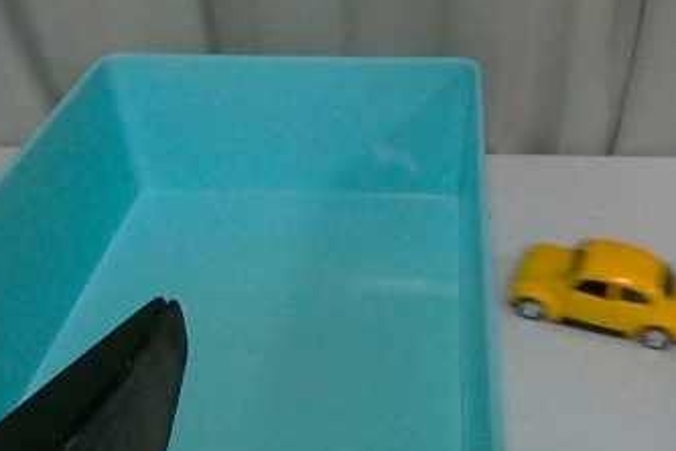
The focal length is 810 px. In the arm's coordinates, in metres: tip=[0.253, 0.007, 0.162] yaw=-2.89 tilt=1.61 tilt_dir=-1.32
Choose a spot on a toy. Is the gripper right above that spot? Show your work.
Toy: pixel (605, 293)
Going straight down, the gripper lands: below the image
Error right in the image: about 0.096 m
Error up in the image: about 0.274 m
Image right, in the arm's axes = (cos(yaw), sin(yaw)) = (cos(-2.89), sin(-2.89)) = (-0.969, -0.249)
Image up, in the arm's axes = (-sin(yaw), cos(yaw)) = (0.249, -0.969)
Move = error right * image right + error up * image up = 0.096 * (-0.969, -0.249) + 0.274 * (0.249, -0.969) = (-0.025, -0.289) m
New position = tip + move = (0.253, 0.007) + (-0.025, -0.289) = (0.228, -0.282) m
Distance to move = sqrt((-0.025)^2 + (-0.289)^2) = 0.290 m
Lined up (within 0.02 m)? 0.290 >= 0.02, so no
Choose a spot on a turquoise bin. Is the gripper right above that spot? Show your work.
Turquoise bin: pixel (285, 326)
Going straight down, the gripper lands: below the image
Error right in the image: about -0.081 m
Error up in the image: about 0.269 m
Image right, in the arm's axes = (cos(yaw), sin(yaw)) = (cos(-2.89), sin(-2.89)) = (-0.969, -0.249)
Image up, in the arm's axes = (-sin(yaw), cos(yaw)) = (0.249, -0.969)
Move = error right * image right + error up * image up = -0.081 * (-0.969, -0.249) + 0.269 * (0.249, -0.969) = (0.145, -0.240) m
New position = tip + move = (0.253, 0.007) + (0.145, -0.240) = (0.398, -0.233) m
Distance to move = sqrt(0.145^2 + (-0.240)^2) = 0.280 m
Lined up (within 0.02 m)? 0.280 >= 0.02, so no
